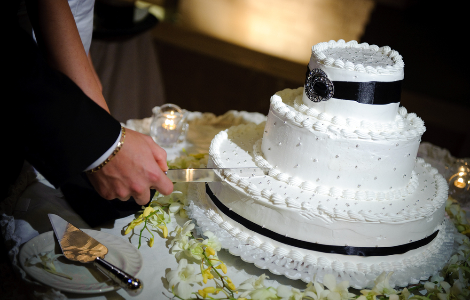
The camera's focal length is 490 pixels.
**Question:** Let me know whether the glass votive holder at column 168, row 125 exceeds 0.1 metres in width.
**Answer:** No.

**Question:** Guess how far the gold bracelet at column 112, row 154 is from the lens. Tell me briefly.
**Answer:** Close to 0.67 metres.

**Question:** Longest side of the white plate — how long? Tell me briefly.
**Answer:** My estimate is 0.17 metres.

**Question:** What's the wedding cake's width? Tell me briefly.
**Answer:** 0.37 metres wide.

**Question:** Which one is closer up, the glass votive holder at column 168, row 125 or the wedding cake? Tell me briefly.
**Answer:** The wedding cake, I think.

